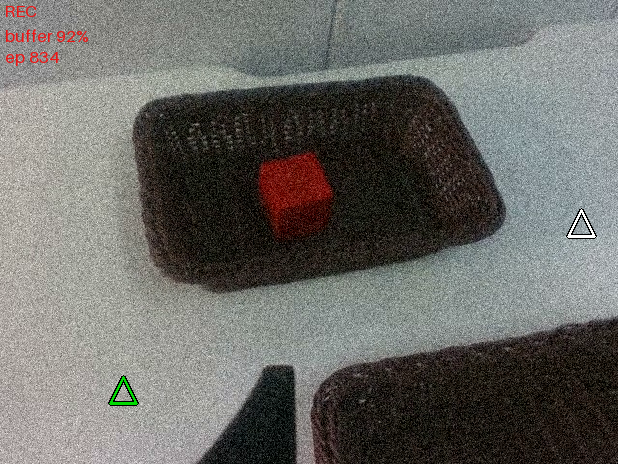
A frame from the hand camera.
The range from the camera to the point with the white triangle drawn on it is 588 mm.
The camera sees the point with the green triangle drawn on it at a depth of 449 mm.
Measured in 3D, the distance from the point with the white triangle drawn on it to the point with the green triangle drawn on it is 449 mm.
